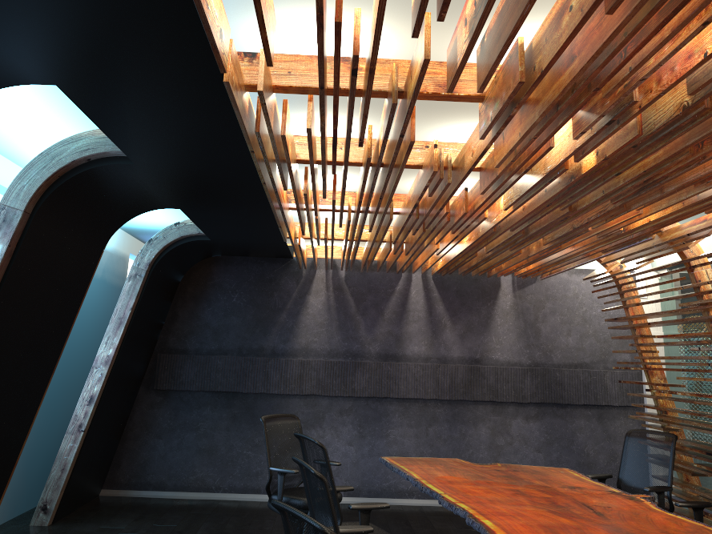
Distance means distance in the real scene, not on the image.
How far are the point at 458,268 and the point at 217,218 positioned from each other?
3.43 meters

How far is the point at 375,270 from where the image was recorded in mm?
9746

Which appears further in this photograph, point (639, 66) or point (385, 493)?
point (385, 493)

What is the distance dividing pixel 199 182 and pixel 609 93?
3333mm

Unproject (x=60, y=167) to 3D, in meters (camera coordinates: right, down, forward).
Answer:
(-2.02, -0.68, 4.75)

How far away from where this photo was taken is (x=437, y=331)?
31.7 feet

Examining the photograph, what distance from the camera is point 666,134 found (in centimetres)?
347

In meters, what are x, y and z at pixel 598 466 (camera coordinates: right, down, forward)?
(3.14, 2.55, 9.54)

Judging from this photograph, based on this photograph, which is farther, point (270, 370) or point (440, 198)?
point (270, 370)

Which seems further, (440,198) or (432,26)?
(440,198)

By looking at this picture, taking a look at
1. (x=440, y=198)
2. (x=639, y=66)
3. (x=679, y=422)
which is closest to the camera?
(x=639, y=66)

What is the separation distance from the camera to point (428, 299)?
9729 millimetres

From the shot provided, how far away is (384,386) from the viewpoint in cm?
954

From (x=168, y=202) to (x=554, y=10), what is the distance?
4294 mm

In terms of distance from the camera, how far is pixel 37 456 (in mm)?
8398

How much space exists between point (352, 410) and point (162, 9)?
7512 mm

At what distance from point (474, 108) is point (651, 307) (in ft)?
19.5

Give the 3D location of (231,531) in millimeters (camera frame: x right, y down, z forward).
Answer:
(-1286, 2698, 7690)

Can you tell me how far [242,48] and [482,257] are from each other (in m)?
4.65

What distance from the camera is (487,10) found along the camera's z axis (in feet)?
7.40

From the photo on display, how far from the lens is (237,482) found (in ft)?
30.7

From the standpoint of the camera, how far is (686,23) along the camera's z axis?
231 centimetres

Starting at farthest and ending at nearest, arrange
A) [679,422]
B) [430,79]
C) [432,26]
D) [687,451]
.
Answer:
[679,422] → [687,451] → [432,26] → [430,79]
